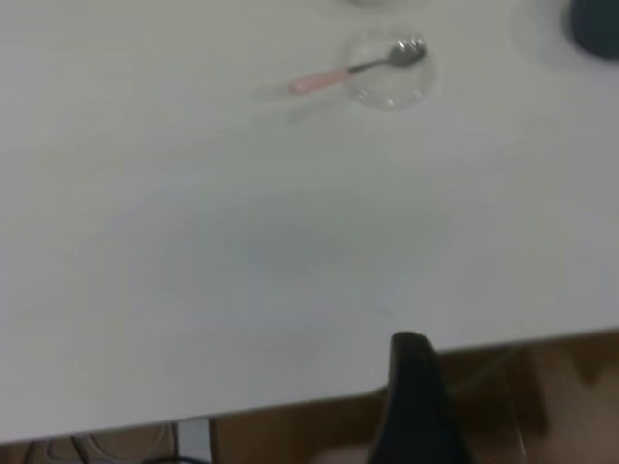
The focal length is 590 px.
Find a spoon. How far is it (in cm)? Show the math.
Location: (409, 52)
Edges: (291, 91), (425, 46)
Apparent span = sqrt((425 - 291)^2 + (91 - 46)^2) = 141 px
Physical span: about 13.5 cm
Distance = focal length * physical span / apparent span = 590 * 13.5 / 141 = 56.5 cm
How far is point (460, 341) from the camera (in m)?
0.469
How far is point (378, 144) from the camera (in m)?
0.532
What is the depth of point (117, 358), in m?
0.465
